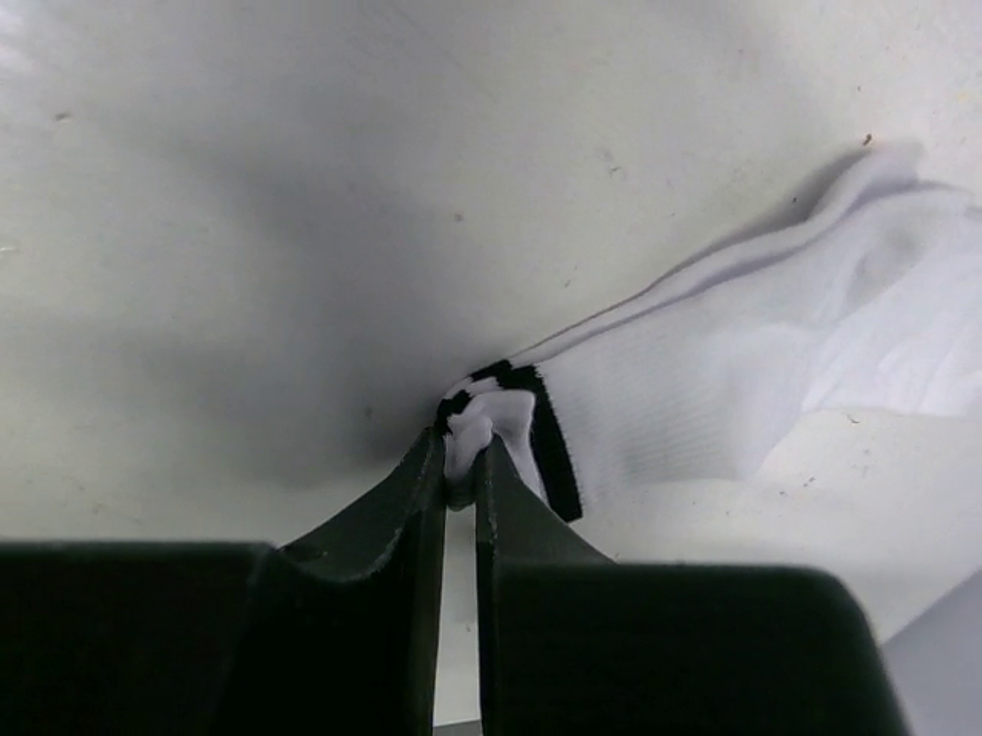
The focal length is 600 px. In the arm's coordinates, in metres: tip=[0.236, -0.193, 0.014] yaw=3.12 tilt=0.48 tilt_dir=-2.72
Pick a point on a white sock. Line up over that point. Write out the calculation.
White sock: pixel (850, 307)
Going straight down, the gripper lands at: (454, 426)
Offset right in the image ≈ 0.131 m
Offset up in the image ≈ 0.006 m
Image right, in the arm's axes = (cos(yaw), sin(yaw)) = (cos(3.12), sin(3.12)) = (-1.000, 0.022)
Image up, in the arm's axes = (-sin(yaw), cos(yaw)) = (-0.022, -1.000)
Move = offset right × image right + offset up × image up = 0.131 × (-1.000, 0.022) + 0.006 × (-0.022, -1.000) = (-0.131, -0.003) m
Goal = tip + move = (0.236, -0.193) + (-0.131, -0.003) = (0.105, -0.196) m
Distance to move = √((-0.131)² + (-0.003)²) = 0.131 m
Lined up already (within 0.02 m)? 0.131 ≥ 0.02, so no
